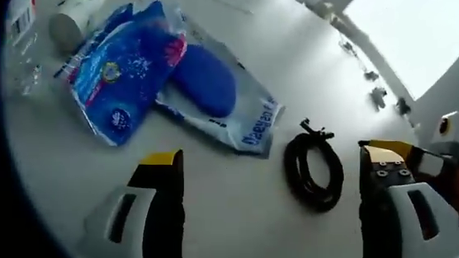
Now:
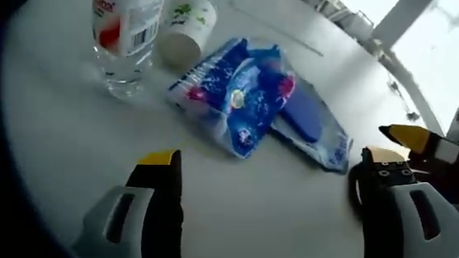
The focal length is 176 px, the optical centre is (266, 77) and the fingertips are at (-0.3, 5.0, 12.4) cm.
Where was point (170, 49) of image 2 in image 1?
[60, 33]
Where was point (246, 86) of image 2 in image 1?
[121, 56]
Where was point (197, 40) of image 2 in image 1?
[73, 16]
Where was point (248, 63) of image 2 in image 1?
[124, 28]
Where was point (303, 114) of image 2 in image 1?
[206, 82]
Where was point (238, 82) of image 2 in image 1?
[110, 52]
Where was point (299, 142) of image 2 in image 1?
[196, 118]
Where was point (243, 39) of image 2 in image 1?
[129, 4]
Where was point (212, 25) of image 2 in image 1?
out of view
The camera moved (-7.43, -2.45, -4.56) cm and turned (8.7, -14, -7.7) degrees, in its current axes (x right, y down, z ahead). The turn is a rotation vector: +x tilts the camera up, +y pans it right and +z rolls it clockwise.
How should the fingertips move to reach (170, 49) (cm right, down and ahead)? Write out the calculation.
Same point in image 1: (60, 33)
Lens distortion: too large to triangulate
Estimated depth ≈ 16.9 cm
Right of the camera ≈ -10.5 cm
Down from the camera ≈ -3.0 cm
From the fingertips = (right, down, depth) - fingertips = (-10.5, -3.0, 16.9) - (-0.3, 5.0, 12.4) = (-10.2, -8.0, 4.5) cm
Between the fingers? no
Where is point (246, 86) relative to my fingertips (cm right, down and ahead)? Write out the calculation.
Same point in image 1: (121, 56)
Lens distortion: too large to triangulate
Estimated depth ≈ 19.4 cm
Right of the camera = (x - centre x) × depth / focal length = (246 - 266) × 19.4 / 176 = -2.2 cm
Down from the camera = (y - centre y) × depth / focal length = (86 - 77) × 19.4 / 176 = 1.0 cm
From the fingertips = (right, down, depth) - fingertips = (-2.2, 1.0, 19.4) - (-0.3, 5.0, 12.4) = (-1.9, -4.0, 7.0) cm
Between the fingers? no
